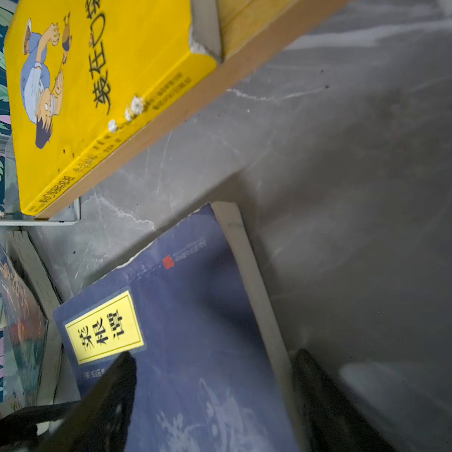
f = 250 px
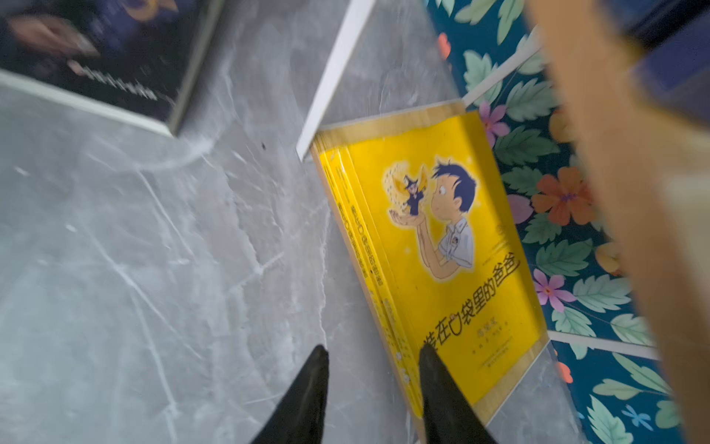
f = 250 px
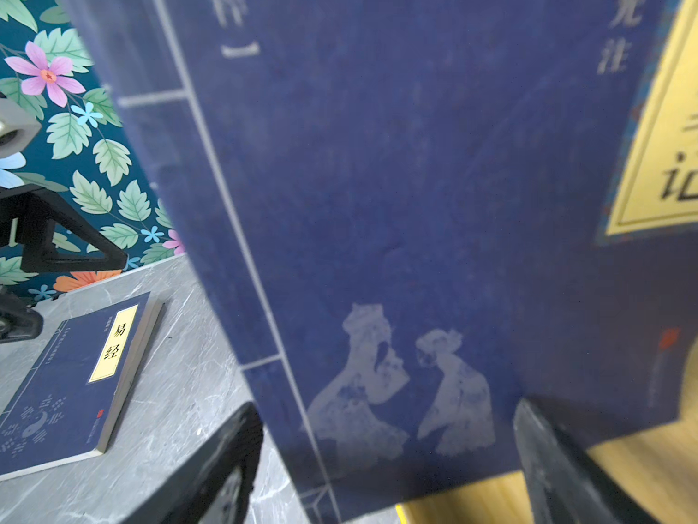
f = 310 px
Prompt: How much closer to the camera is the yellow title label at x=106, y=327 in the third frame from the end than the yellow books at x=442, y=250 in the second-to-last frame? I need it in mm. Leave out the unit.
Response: 51

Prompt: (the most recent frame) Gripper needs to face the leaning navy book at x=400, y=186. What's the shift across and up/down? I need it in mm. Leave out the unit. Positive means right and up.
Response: 4, 70

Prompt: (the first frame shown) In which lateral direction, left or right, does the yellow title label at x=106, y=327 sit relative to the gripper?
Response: left

